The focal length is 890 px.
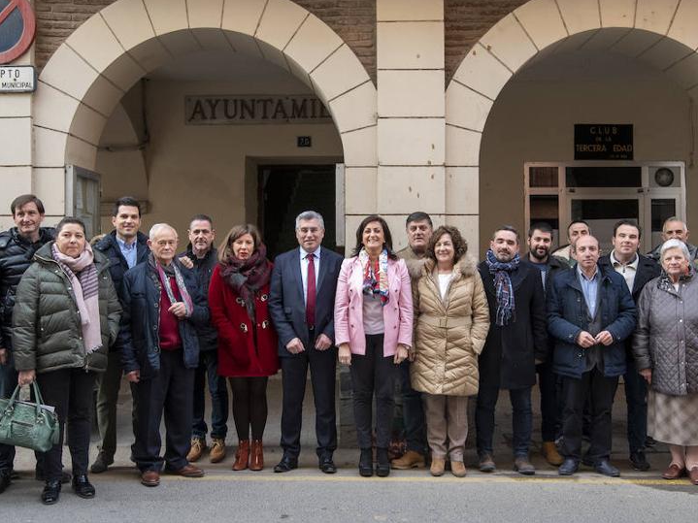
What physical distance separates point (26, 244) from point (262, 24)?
3.13 meters

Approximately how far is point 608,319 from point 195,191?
6633 mm

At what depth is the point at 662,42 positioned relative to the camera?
791cm

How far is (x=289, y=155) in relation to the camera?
11495 millimetres

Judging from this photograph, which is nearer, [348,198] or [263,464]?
[263,464]

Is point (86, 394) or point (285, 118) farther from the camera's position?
point (285, 118)

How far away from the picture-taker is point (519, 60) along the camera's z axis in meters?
7.73

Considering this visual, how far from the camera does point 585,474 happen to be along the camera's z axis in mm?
6281

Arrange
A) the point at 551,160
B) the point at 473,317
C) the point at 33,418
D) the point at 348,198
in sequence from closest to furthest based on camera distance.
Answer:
the point at 33,418, the point at 473,317, the point at 348,198, the point at 551,160

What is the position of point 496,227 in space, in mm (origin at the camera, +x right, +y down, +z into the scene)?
(1862, -430, 11298)

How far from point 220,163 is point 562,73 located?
4.39 metres

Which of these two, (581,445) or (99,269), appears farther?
(581,445)

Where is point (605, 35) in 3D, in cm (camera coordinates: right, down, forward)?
(227, -201, 798)

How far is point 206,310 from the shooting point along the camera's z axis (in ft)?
19.9

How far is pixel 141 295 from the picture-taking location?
5.67m

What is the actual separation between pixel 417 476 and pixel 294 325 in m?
1.34

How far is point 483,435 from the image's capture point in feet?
20.7

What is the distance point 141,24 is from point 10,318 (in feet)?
10.8

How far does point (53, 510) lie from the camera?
5.16 meters

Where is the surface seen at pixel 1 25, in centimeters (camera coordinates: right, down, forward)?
(-299, -203, 750)

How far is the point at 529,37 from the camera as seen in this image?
7729 millimetres

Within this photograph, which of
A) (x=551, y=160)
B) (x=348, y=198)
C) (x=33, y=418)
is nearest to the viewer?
(x=33, y=418)

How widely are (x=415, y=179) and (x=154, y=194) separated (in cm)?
506
